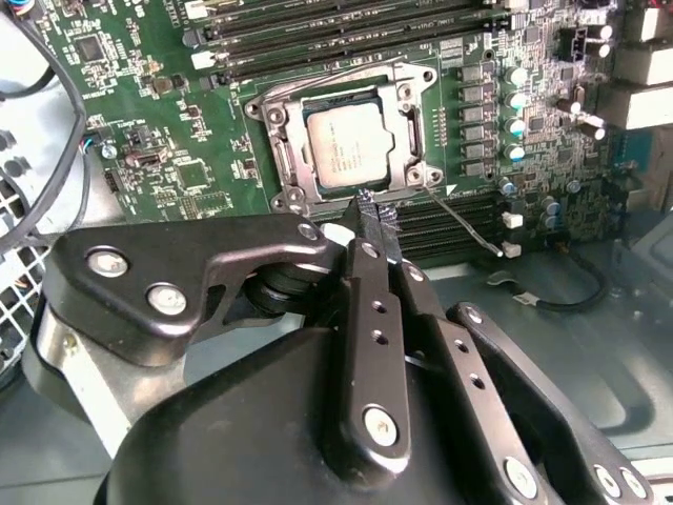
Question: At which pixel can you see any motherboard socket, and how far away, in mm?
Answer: [349, 142], 226 mm

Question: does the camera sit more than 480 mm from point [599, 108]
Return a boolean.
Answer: False

